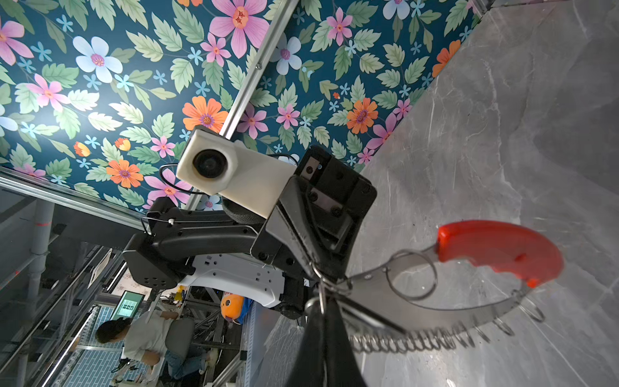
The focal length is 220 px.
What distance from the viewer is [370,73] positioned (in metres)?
0.614

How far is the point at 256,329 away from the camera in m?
0.815

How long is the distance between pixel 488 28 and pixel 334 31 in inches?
13.88

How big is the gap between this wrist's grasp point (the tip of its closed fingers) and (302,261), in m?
0.027

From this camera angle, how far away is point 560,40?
356 millimetres

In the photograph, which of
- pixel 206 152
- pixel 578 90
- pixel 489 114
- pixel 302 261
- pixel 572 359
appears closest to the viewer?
pixel 302 261

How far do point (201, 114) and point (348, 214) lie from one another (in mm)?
585

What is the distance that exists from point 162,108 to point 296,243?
641mm

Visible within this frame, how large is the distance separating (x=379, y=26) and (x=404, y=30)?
0.071 meters

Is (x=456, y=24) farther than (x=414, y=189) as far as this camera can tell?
Yes

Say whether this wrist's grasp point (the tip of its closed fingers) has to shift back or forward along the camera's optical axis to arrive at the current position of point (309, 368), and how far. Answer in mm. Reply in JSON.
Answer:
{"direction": "back", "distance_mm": 34}

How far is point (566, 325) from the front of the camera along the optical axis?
235 millimetres

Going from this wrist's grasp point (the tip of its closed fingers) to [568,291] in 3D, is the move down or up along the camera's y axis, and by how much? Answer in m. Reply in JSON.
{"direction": "down", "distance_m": 0.061}

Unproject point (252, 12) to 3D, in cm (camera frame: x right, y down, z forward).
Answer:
(-16.7, -37.6, 49.9)

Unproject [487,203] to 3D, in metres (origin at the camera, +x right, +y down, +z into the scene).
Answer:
(0.261, 0.026, 0.349)

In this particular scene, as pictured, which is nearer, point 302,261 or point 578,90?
point 302,261

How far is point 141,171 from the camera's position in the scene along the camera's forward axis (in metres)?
0.638

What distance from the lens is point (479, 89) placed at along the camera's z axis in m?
0.446

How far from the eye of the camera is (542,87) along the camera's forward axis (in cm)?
34.9

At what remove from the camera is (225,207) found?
25.0 centimetres

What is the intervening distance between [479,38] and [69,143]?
1054 millimetres

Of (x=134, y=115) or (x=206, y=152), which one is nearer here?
(x=206, y=152)

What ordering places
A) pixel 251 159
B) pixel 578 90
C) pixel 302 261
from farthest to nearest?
pixel 578 90, pixel 251 159, pixel 302 261

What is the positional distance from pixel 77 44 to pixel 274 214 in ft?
2.195

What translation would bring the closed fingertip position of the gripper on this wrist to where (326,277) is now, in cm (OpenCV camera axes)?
(0.2, -0.8, 1.3)

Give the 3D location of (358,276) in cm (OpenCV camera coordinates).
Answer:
(1.8, 4.4, 11.4)

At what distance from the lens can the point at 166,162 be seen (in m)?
0.638
